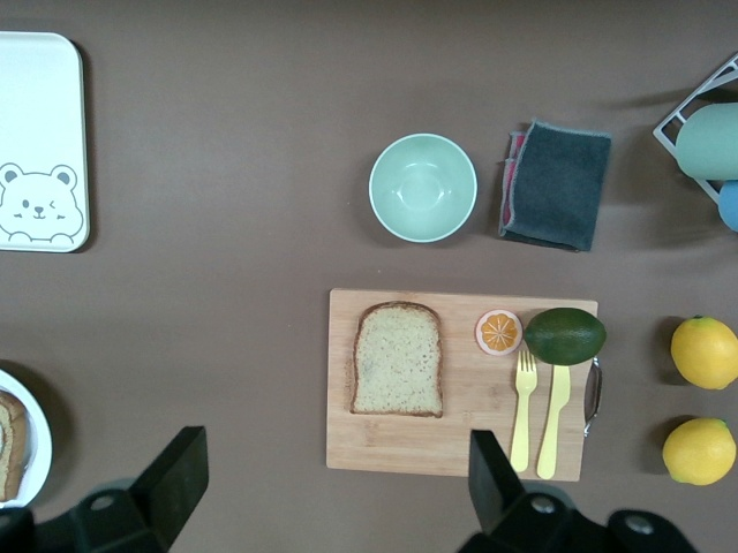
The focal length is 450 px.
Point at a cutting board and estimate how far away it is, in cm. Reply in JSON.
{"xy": [477, 380], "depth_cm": 56.1}
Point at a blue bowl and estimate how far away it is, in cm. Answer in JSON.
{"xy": [423, 177], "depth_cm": 53.4}
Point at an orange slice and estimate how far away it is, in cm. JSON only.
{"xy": [498, 333], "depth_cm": 54.9}
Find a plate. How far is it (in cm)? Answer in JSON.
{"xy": [37, 460], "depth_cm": 58.7}
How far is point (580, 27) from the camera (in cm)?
52.0
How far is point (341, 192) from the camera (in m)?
0.556
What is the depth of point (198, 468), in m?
0.144
